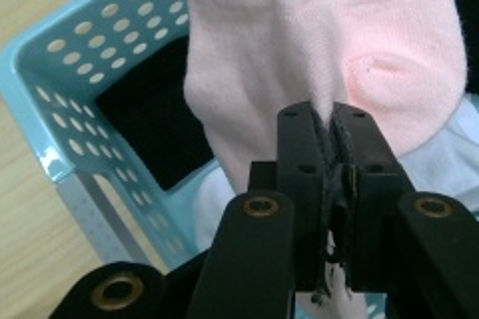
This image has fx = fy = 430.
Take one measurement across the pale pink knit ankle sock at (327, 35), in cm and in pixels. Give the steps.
Physical size ≈ 8.7 cm
Edges: (191, 39), (460, 32)
Apparent size = √((460 − 191)² + (39 − 32)²) = 269 px
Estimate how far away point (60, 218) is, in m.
0.256
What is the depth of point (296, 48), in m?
0.119
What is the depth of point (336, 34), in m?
0.126
